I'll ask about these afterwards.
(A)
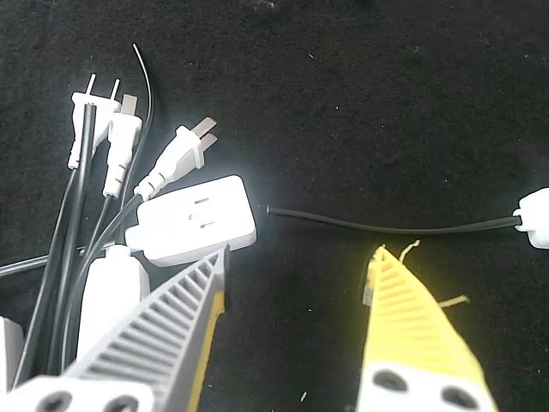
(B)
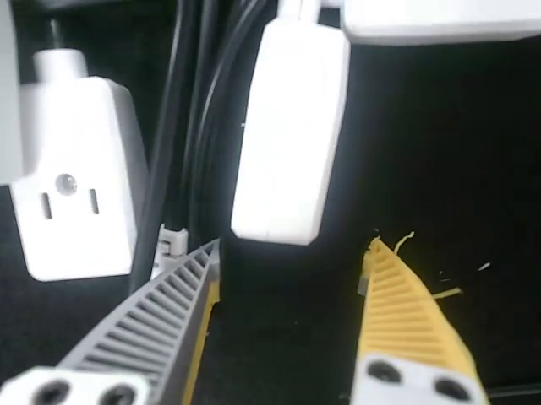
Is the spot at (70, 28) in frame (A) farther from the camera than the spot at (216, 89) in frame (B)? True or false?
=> true
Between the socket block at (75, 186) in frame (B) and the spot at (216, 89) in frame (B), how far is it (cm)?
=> approx. 4.4 cm
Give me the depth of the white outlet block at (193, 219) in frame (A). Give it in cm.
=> approx. 17.3 cm
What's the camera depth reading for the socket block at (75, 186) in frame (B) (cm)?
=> approx. 9.4 cm
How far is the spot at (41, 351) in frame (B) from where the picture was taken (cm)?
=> approx. 13.6 cm
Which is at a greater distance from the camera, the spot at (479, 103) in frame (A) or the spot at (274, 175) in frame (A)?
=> the spot at (479, 103) in frame (A)
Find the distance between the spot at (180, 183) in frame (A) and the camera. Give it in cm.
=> approx. 20.2 cm
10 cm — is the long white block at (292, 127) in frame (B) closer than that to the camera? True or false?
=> true
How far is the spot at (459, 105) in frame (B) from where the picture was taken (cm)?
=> approx. 11.1 cm
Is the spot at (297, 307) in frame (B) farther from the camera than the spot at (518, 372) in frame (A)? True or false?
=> false
